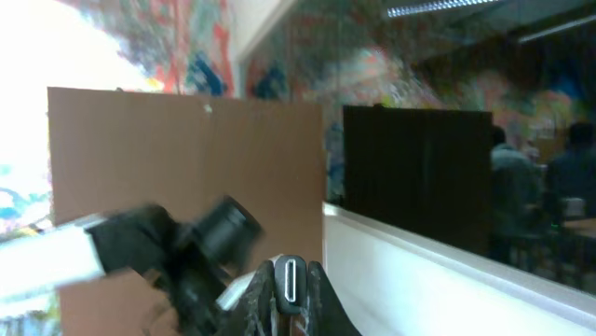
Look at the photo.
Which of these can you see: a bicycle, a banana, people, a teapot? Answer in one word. People
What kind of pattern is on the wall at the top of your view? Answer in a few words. Multicoloured splashes or blotches
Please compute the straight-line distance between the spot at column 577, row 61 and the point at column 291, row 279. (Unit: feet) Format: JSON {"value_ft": 15.4}
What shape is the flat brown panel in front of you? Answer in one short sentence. It is roughly rectangular.
